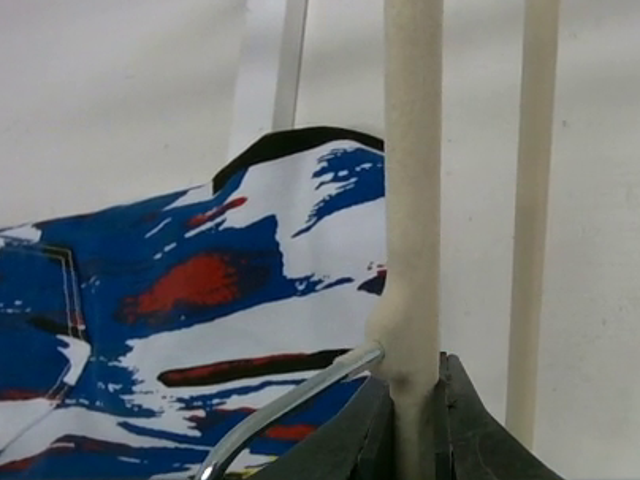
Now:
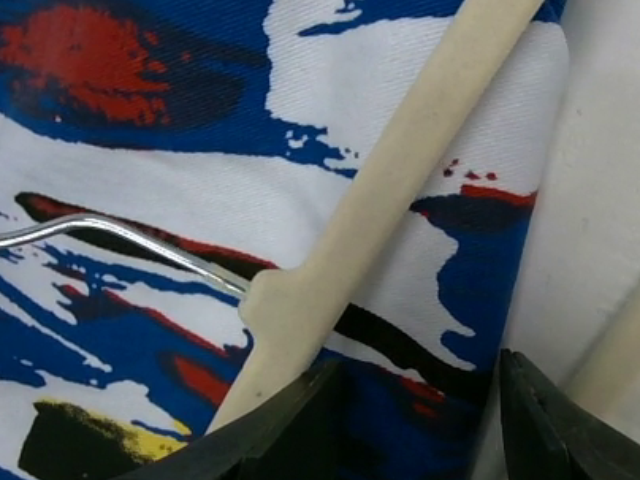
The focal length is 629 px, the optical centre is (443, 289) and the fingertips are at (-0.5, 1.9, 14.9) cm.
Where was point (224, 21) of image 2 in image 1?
[258, 241]
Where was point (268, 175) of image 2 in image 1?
[290, 307]
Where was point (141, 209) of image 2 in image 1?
[230, 351]
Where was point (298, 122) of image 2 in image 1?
[300, 276]
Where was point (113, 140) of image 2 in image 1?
[212, 315]
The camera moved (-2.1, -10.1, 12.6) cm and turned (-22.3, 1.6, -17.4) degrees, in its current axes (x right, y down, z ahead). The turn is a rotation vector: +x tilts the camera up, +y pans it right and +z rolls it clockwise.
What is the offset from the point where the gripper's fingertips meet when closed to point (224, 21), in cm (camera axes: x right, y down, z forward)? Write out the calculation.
Match in image 1: (258, 241)
Lens distortion: small
Corrected for the turn = (258, 241) rotated by (22.3, -1.6, 17.4) degrees = (279, -92)
Disparity in y = -92 - 21 = -113 px
Pixels from centre = -92 - 289 = -381 px
Depth = (focal length * move down - pixels from centre * move ahead) / disparity = (629 * (-10.1) - (-381) * 12.6) / (-113) = (-6352.9 - (-4800.6)) / (-113) = -1552.3 / (-113) = 13.7 cm
Right of the camera = (x - centre x) * depth / focal length = (224 - 443) * 13.7 / 629 = -4.8 cm
Down from the camera = (y - centre y) * depth / focal length = (21 - 289) * 13.7 / 629 = -5.8 cm
Offset = (right, down, depth) - fingertips = (-4.8, -5.8, 13.7) - (-0.5, 1.9, 14.9) = (-4.3, -7.7, -1.2) cm
Between the fingers? no
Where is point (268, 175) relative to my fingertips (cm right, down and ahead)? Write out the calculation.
Match in image 1: (290, 307)
Lens distortion: small
Corrected for the turn = (290, 307) rotated by (22.3, -1.6, 17.4) degrees = (299, -1)
Disparity in y = -1 - 175 = -176 px
Pixels from centre = -1 - 289 = -290 px
Depth = (focal length * move down - pixels from centre * move ahead) / disparity = (629 * (-10.1) - (-290) * 12.6) / (-176) = (-6352.9 - (-3654)) / (-176) = -2698.9 / (-176) = 15.3 cm
Right of the camera = (x - centre x) * depth / focal length = (268 - 443) * 15.3 / 629 = -4.3 cm
Down from the camera = (y - centre y) * depth / focal length = (175 - 289) * 15.3 / 629 = -2.8 cm
Offset = (right, down, depth) - fingertips = (-4.3, -2.8, 15.3) - (-0.5, 1.9, 14.9) = (-3.8, -4.7, 0.4) cm
Between the fingers? no
